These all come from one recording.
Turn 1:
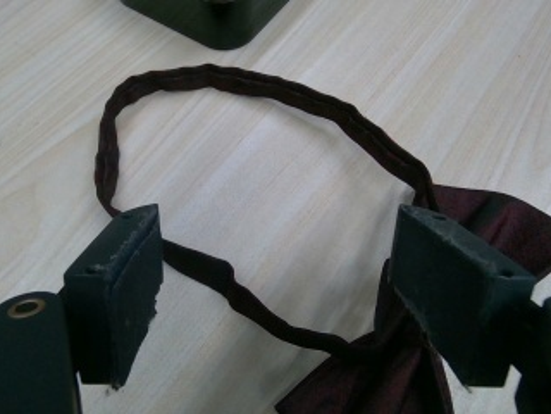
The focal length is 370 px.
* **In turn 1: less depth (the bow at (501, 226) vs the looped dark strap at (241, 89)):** The bow.
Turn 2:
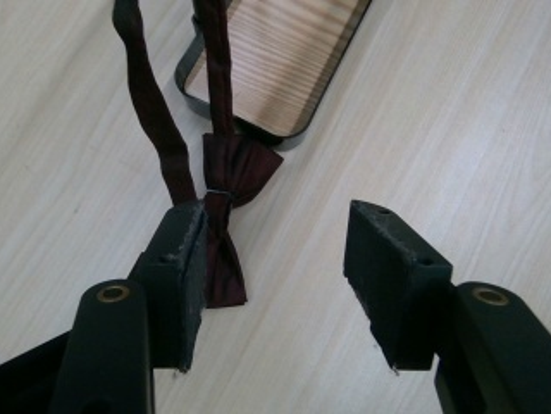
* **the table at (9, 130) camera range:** 26.7 cm.
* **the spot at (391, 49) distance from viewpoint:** 29.3 cm.
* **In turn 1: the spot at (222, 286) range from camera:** 14.8 cm.
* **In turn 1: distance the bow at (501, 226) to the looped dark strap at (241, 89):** 12.9 cm.
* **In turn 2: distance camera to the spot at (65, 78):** 27.6 cm.
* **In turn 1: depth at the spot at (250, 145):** 17.8 cm.
